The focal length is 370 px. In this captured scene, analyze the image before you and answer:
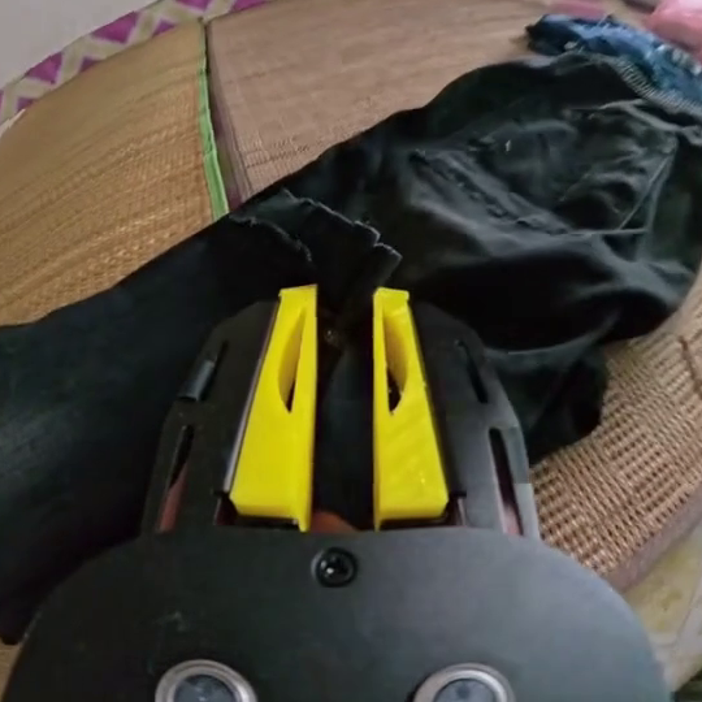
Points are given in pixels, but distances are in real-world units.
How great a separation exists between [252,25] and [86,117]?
2.065 ft

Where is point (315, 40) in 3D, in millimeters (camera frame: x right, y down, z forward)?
(-79, -675, 615)

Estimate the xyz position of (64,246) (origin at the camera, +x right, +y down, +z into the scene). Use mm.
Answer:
(-353, -113, 354)

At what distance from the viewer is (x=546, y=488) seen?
6.92 inches

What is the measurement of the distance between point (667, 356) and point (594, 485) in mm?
106

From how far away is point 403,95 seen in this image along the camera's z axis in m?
0.40

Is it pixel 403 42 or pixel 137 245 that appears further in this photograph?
pixel 403 42

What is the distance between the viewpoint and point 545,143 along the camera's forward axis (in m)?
0.26

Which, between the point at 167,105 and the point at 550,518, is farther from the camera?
the point at 167,105

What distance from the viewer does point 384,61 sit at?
48.3 centimetres

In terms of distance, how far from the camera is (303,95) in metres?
0.45

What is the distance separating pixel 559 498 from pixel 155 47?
1.68m

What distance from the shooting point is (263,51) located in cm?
63.3

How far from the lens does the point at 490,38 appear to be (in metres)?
0.51

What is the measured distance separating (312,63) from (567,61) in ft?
1.47

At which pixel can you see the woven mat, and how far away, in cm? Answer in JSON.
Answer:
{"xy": [109, 173], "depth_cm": 42.9}

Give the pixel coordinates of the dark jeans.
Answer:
(499, 196)

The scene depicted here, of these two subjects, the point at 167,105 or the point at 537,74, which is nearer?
the point at 537,74

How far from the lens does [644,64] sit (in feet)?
1.03

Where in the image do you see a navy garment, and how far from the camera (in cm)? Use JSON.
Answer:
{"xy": [629, 48], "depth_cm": 34.8}
